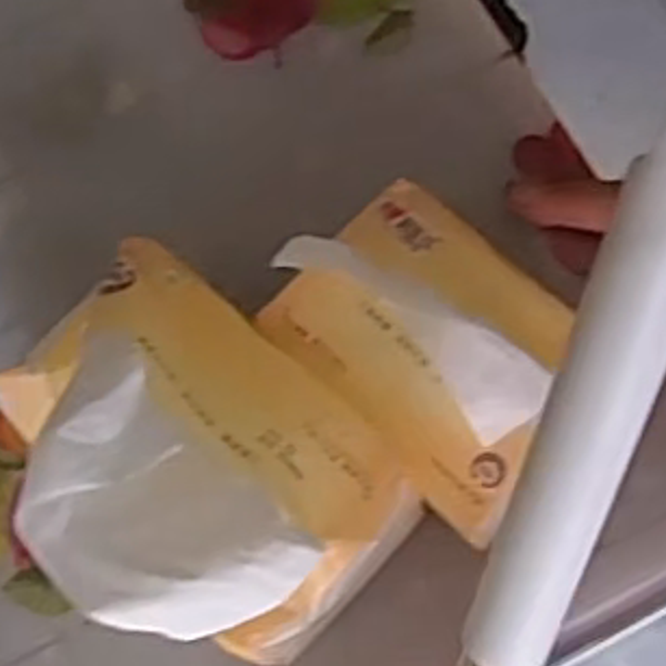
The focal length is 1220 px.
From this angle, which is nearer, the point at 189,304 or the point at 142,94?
the point at 189,304

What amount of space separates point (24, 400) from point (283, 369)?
108 mm

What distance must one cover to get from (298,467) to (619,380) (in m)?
0.173

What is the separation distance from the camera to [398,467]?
1.602ft

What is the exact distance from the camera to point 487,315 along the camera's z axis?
0.512 metres

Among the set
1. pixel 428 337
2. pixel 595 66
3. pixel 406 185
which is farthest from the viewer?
pixel 595 66

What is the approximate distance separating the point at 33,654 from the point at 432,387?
0.224 meters

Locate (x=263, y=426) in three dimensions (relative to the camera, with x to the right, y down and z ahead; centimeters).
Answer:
(-2.7, 3.7, 48.2)

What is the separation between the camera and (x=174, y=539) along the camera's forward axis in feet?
1.398

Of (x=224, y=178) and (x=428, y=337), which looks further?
(x=224, y=178)

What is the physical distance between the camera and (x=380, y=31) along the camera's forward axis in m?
0.612

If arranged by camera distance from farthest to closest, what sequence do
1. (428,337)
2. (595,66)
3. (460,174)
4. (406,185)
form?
1. (595,66)
2. (460,174)
3. (406,185)
4. (428,337)

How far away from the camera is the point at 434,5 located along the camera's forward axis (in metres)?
0.614

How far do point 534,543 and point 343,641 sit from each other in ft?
0.629

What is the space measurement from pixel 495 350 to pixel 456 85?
0.175 metres

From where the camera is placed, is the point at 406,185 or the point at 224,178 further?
the point at 224,178

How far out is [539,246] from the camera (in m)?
0.572

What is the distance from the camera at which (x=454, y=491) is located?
1.614 feet

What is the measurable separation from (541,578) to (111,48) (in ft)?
1.295

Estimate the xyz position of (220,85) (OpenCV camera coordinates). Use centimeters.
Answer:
(-5.8, -12.6, 62.4)

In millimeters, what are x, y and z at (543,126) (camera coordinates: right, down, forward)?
(102, -100, 590)

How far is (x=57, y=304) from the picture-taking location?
2.009ft

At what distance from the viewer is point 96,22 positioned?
0.651 metres
